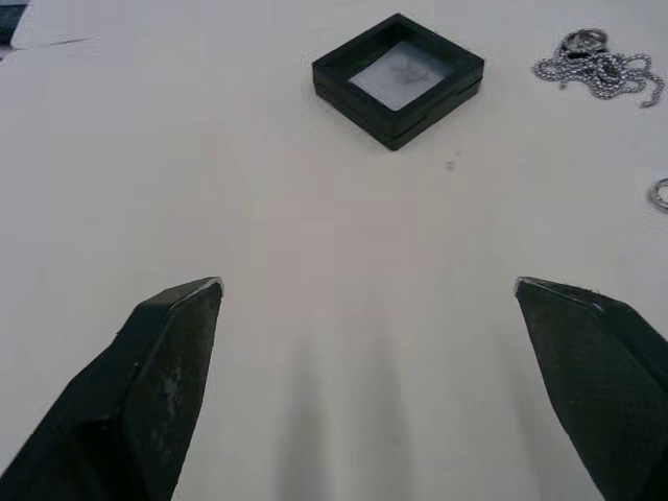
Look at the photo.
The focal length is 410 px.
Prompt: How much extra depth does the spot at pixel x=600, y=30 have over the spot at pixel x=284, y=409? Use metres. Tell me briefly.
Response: Something like 0.089 meters.

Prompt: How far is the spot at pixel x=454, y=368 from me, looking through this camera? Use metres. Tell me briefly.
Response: It's 0.150 meters away.

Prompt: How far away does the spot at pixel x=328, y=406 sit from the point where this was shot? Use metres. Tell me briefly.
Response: 0.151 meters or so.

